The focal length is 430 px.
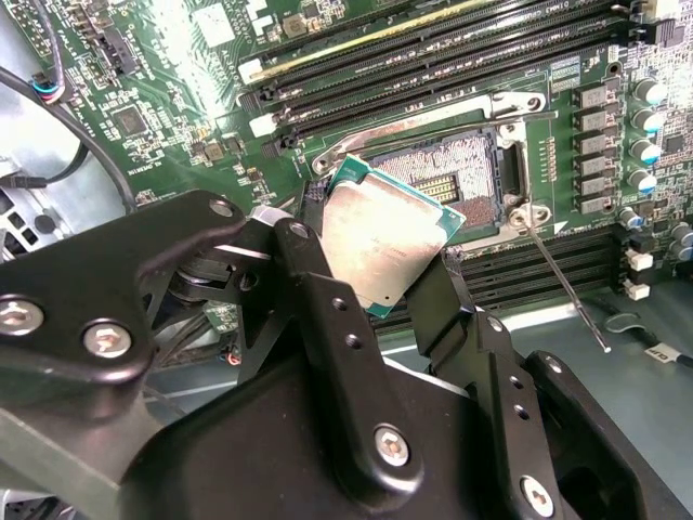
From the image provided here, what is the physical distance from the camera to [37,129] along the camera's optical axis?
0.202 m

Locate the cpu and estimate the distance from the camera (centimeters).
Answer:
[380, 234], 14.5 centimeters

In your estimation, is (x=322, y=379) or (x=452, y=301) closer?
(x=322, y=379)

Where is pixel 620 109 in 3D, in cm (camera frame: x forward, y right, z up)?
(18.0, 11.7, 6.2)

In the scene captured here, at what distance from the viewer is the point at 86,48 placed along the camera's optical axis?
16.9 centimetres

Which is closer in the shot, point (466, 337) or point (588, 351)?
point (466, 337)

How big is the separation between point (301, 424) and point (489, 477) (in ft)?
0.114

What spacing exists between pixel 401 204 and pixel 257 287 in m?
0.057

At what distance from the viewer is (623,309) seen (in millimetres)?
230

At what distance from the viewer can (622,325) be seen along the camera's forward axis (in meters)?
0.220

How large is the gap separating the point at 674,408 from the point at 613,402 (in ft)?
0.074

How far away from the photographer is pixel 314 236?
0.123 meters

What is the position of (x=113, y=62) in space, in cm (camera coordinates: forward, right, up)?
(17.2, -9.4, 7.9)

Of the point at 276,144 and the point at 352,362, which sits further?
the point at 276,144

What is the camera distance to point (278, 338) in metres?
0.099

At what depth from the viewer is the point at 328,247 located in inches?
5.66

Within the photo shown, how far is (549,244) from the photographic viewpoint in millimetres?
219

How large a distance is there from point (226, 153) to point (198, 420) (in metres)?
0.152

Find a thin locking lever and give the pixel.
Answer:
(559, 275)
